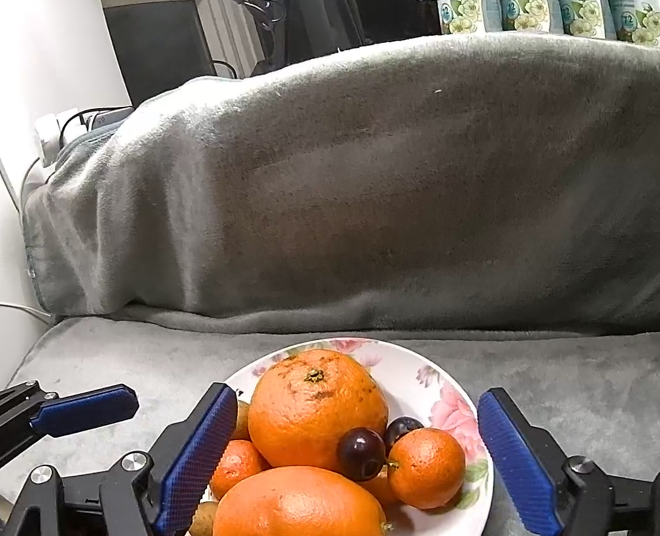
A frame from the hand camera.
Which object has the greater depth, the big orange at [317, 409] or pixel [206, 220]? pixel [206, 220]
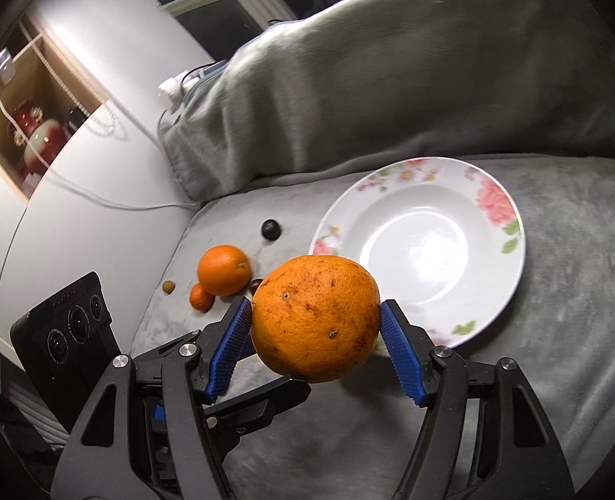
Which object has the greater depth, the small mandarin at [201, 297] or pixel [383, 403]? the small mandarin at [201, 297]
